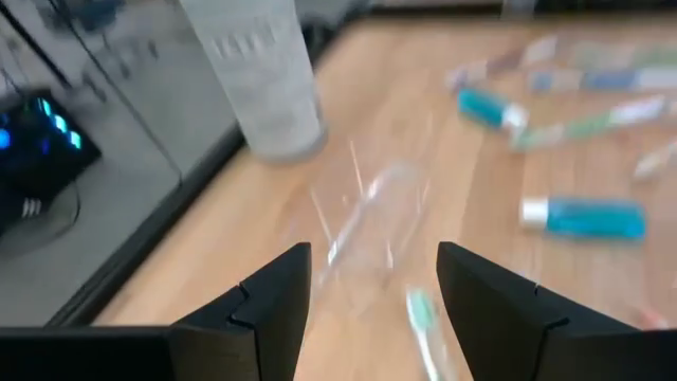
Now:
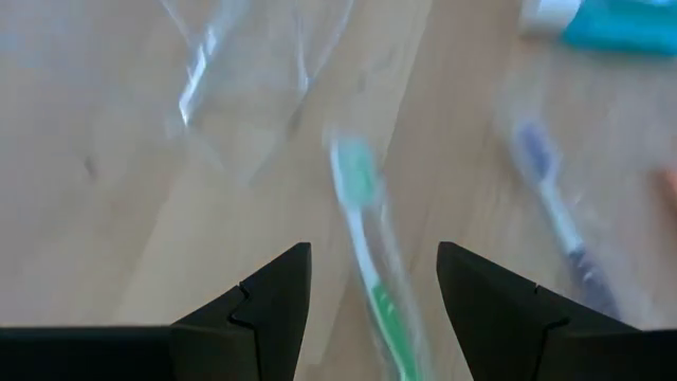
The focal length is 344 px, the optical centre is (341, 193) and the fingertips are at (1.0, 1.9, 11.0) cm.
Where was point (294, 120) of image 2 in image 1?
[384, 284]
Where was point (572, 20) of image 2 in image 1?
[547, 221]
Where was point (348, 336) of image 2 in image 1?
out of view
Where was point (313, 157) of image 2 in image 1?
[396, 302]
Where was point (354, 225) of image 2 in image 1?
[421, 340]
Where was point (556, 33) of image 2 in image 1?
[541, 228]
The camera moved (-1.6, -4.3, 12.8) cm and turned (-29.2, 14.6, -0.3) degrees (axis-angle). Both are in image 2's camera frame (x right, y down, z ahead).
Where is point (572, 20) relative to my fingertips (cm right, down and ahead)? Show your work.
Match in image 1: (547, 221)
Lens distortion: small
Corrected for the turn = (547, 221) rotated by (29.2, -14.6, 0.3) degrees = (453, 43)
Parallax in x = 453 - 572 = -119 px
Pixels from centre = 453 - 341 = 112 px
Depth = (focal length * move right - pixels from centre * move ahead) / parallax = (344 * (-1.6) - 112 * 12.8) / (-119) = (-550.4 - 1433.6) / (-119) = -1984 / (-119) = 16.7 cm
Right of the camera ≈ 11.5 cm
Down from the camera ≈ -8.6 cm
Offset = (right, down, depth) - fingertips = (11.5, -8.6, 16.7) - (1.0, 1.9, 11.0) = (10.5, -10.5, 5.7) cm
Would closing now pinch that exact spot? no
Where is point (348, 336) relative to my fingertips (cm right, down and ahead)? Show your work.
Match in image 1: out of view, so can't triangulate
Depth by eye ≈ 14.7 cm
Right of the camera = (x - centre x) * depth / focal length = (348 - 341) * 14.7 / 344 = 0.3 cm
Down from the camera = (y - centre y) * depth / focal length = (336 - 193) * 14.7 / 344 = 6.1 cm
Offset = (right, down, depth) - fingertips = (0.3, 6.1, 14.7) - (1.0, 1.9, 11.0) = (-0.7, 4.2, 3.7) cm
Would closing now pinch that exact spot? no
